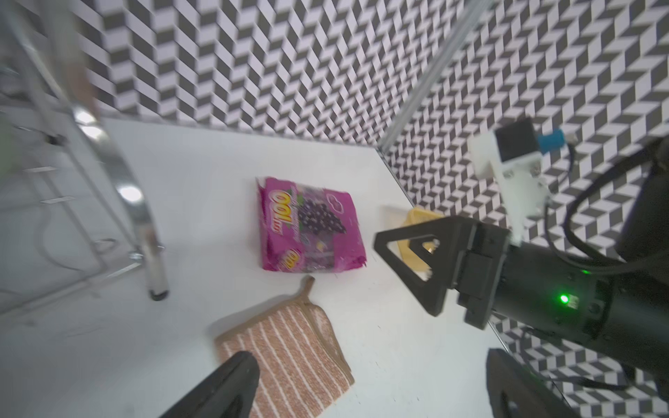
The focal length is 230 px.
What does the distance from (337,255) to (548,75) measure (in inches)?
20.61

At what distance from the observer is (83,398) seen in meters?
0.20

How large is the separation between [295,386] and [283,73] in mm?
495

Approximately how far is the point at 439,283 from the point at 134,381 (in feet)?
0.94

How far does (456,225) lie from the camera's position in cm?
16.6

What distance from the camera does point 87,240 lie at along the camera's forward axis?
0.835 ft

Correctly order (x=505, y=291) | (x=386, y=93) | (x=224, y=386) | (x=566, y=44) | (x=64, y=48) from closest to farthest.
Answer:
(x=224, y=386)
(x=64, y=48)
(x=505, y=291)
(x=566, y=44)
(x=386, y=93)

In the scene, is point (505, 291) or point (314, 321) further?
point (314, 321)

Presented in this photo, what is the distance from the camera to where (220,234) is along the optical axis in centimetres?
33.9

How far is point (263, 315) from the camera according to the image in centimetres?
30.5

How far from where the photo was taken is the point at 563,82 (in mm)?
441

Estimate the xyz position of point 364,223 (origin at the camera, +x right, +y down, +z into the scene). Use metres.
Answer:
(0.054, 0.023, 0.541)

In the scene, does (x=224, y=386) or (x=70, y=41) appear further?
(x=70, y=41)

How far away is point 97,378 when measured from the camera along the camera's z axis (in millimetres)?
208

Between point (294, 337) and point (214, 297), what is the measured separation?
0.11m

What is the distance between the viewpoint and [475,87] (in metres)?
0.56

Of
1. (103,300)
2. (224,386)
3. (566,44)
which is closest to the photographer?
(224,386)

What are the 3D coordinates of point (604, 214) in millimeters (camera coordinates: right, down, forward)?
(498, 2, 443)

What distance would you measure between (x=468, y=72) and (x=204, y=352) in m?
0.72

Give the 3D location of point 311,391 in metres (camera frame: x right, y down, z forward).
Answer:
(-0.037, 0.203, 0.284)

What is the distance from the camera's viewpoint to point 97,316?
0.751 feet

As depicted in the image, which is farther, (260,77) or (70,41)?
(260,77)

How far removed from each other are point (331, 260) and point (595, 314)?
0.28m
